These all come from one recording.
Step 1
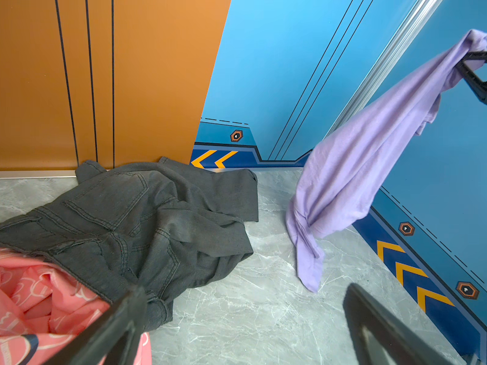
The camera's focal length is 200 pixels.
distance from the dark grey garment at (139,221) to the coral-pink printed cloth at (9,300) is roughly 18 centimeters
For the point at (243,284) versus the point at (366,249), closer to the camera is the point at (243,284).
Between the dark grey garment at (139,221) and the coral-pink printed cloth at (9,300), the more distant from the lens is the dark grey garment.
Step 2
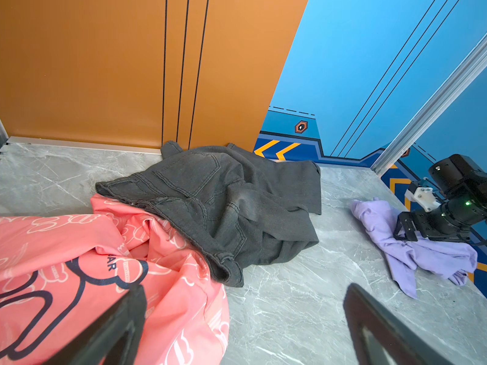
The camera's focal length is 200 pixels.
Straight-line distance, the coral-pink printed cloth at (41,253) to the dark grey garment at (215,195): 26 centimeters.
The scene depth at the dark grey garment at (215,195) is 43 centimeters.
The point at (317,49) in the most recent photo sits 49 centimeters from the camera.
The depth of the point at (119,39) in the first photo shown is 38 centimeters.
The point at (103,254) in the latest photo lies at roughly 23 centimeters from the camera.
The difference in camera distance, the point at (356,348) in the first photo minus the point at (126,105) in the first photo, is -37 centimeters.
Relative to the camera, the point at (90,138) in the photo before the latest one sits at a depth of 48 centimeters.
